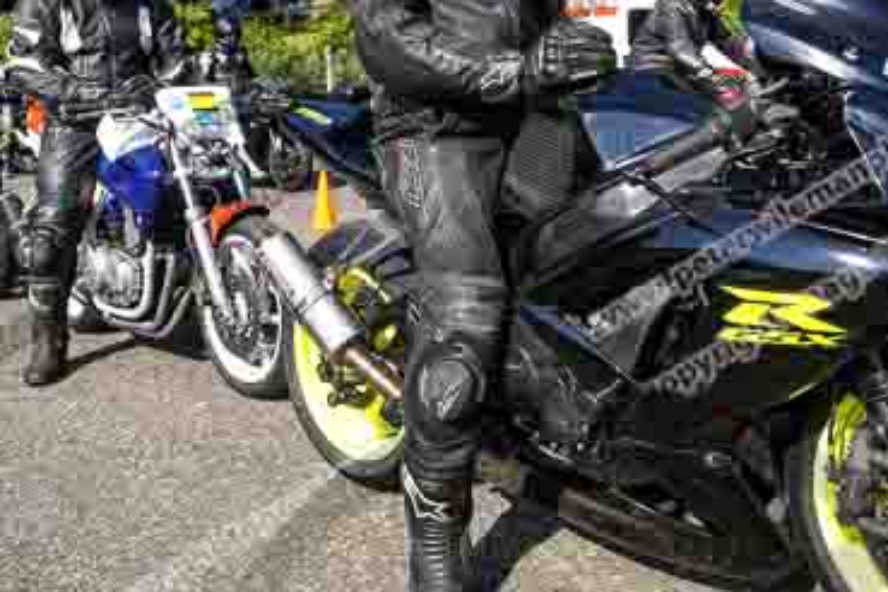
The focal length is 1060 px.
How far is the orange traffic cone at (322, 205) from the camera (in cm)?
652.3
